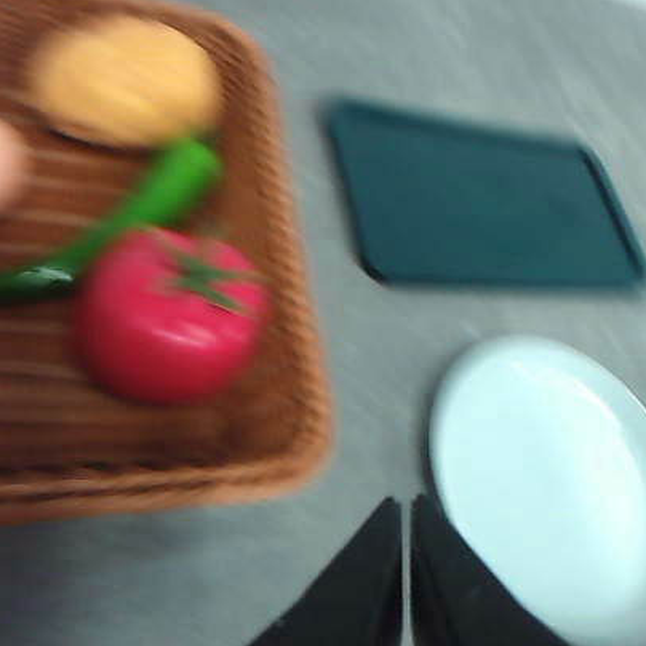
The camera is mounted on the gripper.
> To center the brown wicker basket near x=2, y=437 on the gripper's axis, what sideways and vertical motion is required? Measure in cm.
left by 17.5 cm, then down by 7.7 cm
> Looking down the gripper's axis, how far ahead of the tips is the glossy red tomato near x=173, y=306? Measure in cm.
18.1 cm
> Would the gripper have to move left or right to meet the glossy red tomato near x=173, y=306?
left
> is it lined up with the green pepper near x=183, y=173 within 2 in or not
no
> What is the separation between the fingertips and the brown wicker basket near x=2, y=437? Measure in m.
0.258 m
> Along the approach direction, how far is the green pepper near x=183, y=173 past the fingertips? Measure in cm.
28.6 cm
